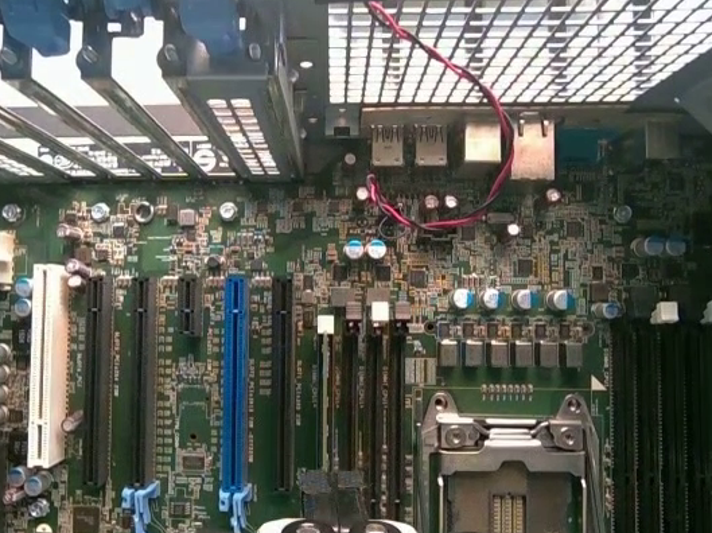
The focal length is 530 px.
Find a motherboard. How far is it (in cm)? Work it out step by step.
Position in the image: (267, 337)
Opposite edges: (11, 372), (625, 353)
Span in pixels = √((625 - 11)² + (372 - 353)²) = 614 px
Physical span ≈ 26.9 cm
Depth = focal length · physical span / span in pixels = 530 · 26.9 / 614 = 23.2 cm
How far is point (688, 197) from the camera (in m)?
0.23
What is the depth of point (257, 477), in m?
0.23
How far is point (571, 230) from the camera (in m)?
0.23
